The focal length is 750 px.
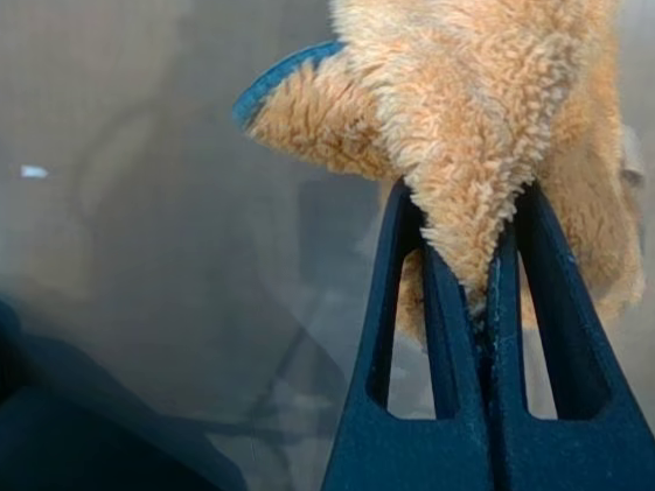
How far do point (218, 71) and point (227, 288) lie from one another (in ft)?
0.462

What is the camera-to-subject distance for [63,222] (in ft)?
1.592

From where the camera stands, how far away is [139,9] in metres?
0.412

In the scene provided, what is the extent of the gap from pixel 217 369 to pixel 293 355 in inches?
2.14

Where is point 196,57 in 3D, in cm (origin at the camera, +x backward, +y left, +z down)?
(-42.0, 7.1, -10.3)

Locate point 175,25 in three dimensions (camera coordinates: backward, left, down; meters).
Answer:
(-0.413, 0.082, -0.120)

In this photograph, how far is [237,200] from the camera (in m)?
0.457

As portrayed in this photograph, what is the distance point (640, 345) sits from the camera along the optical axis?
18.38 inches

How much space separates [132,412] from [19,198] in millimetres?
169

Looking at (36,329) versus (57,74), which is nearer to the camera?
(57,74)

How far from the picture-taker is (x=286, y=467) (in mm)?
553

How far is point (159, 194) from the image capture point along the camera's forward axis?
1.523 ft

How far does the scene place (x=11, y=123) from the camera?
18.07 inches

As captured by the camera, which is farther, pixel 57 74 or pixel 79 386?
pixel 79 386

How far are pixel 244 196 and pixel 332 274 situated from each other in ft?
0.238

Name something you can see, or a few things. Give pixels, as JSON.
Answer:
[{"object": "cloth", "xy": [494, 21]}]

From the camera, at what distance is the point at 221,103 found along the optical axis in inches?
16.95
